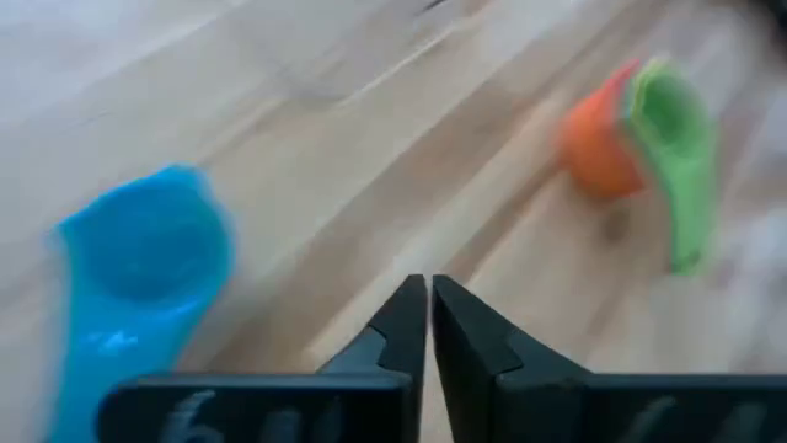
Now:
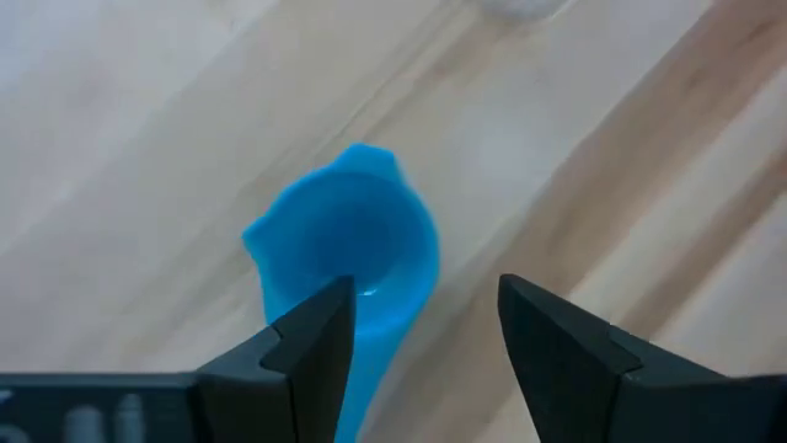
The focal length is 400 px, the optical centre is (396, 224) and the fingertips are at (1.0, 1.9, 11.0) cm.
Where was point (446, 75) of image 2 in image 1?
[263, 132]
